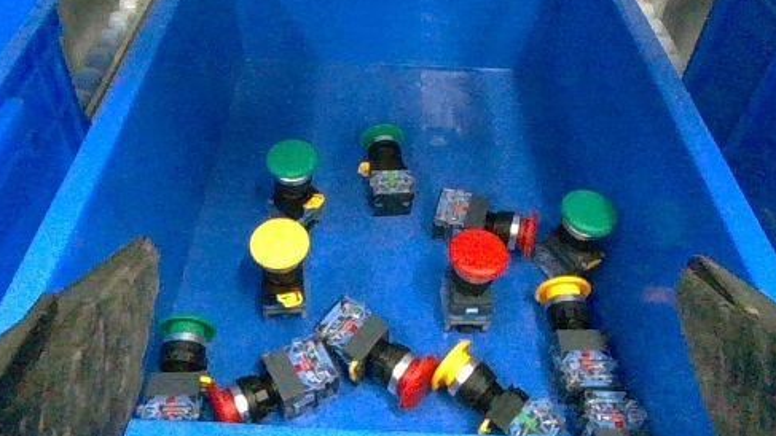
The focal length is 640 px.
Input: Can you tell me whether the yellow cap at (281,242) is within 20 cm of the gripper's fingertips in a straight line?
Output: No.
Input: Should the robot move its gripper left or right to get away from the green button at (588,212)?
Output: Left.
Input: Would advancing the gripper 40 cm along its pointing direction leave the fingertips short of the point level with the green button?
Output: No.
